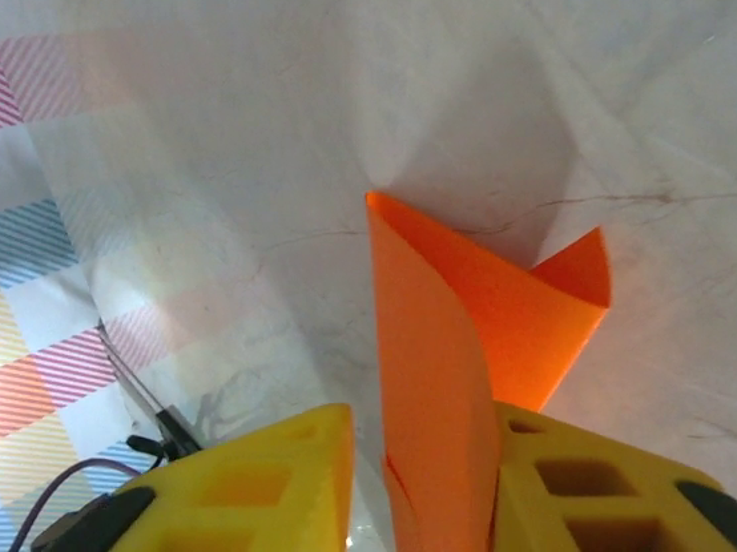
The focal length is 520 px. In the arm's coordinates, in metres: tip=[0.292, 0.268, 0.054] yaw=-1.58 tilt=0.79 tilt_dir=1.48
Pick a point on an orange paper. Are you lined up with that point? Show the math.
Orange paper: pixel (519, 339)
Where the gripper would land if lowered vertically: (514, 354)
Gap right in the picture: about 0.000 m
Gap up in the picture: about 0.003 m
Picture right, in the arm's axes = (cos(yaw), sin(yaw)) = (cos(-1.58), sin(-1.58)) = (-0.009, -1.000)
Picture up, in the arm's axes = (-sin(yaw), cos(yaw)) = (1.000, -0.009)
Move = gap right * picture right + gap up * picture up = 0.000 * (-0.009, -1.000) + 0.003 * (1.000, -0.009) = (0.003, 0.000) m
New position = tip + move = (0.292, 0.268) + (0.003, 0.000) = (0.295, 0.268) m
Length of the move = sqrt(0.003^2 + 0.000^2) = 0.003 m
Lined up (within 0.02 m)? 0.003 < 0.02, so yes
